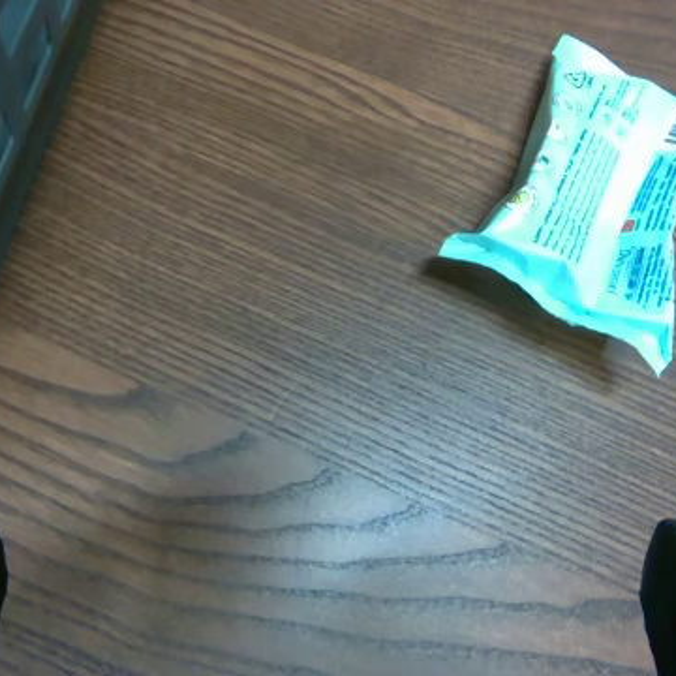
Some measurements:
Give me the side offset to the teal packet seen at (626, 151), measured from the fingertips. right 0.118 m
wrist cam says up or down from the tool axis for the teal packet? up
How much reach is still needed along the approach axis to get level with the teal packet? 0.167 m
